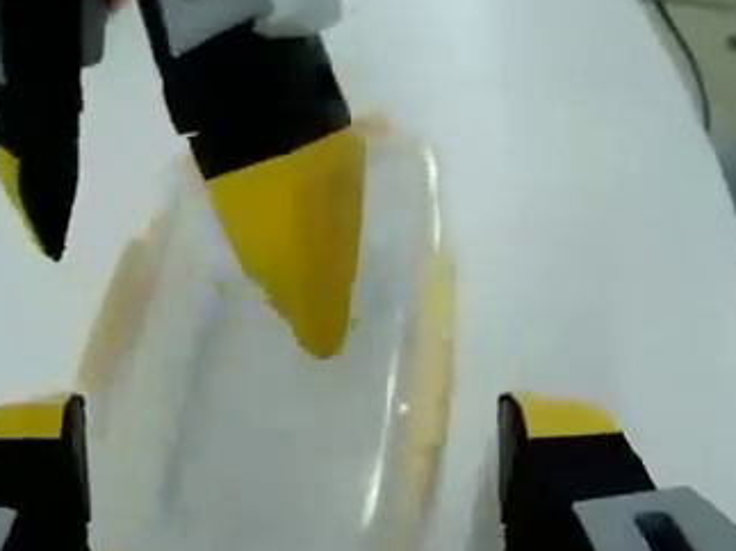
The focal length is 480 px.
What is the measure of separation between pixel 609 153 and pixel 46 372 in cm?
33.6

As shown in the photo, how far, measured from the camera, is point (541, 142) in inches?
10.06

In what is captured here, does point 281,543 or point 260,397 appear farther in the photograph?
point 260,397

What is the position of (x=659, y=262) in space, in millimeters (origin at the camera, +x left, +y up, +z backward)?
(-145, -2, -210)

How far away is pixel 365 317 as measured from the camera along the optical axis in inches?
8.74

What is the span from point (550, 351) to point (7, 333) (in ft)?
0.978

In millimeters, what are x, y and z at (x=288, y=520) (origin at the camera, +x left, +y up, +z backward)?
(28, -103, -181)

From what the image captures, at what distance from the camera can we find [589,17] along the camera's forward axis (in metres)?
0.305

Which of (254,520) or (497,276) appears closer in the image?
(254,520)

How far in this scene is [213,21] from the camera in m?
0.063

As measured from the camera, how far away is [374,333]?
218 millimetres

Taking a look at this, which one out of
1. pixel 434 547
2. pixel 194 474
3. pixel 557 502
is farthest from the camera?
pixel 194 474

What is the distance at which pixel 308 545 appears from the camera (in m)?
0.174

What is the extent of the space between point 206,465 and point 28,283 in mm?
173

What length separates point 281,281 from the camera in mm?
88

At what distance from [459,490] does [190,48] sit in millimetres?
179

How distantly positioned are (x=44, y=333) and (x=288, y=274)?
0.753 ft

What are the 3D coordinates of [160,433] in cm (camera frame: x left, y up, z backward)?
(9.2, -7.8, -20.3)

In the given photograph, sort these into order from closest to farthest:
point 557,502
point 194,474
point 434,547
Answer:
point 557,502 < point 434,547 < point 194,474

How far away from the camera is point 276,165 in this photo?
0.078m

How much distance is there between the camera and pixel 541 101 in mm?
270

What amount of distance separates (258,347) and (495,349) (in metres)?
0.107

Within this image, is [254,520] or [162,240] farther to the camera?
[162,240]
